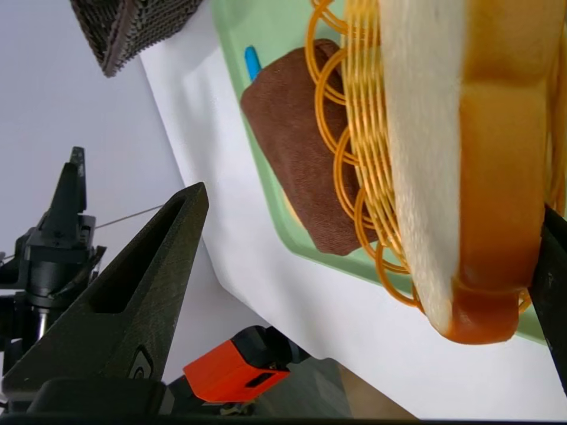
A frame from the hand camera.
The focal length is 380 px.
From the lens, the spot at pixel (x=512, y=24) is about 6.5 cm away.
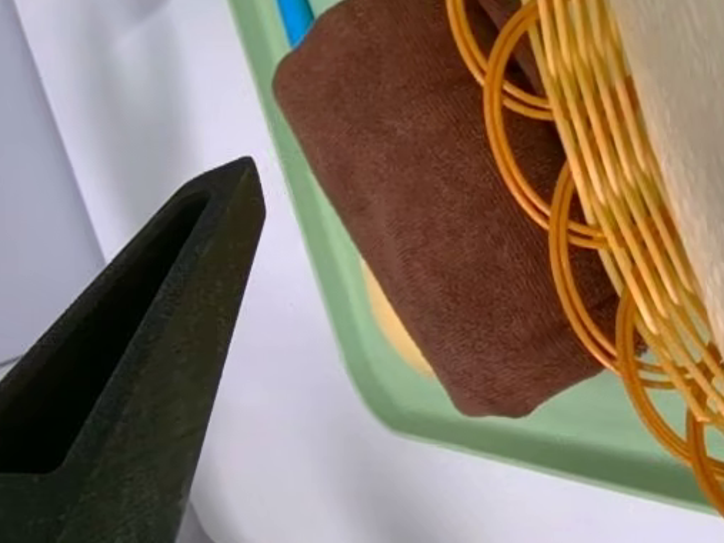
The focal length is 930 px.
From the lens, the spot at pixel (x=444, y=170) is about 24.1 cm away.
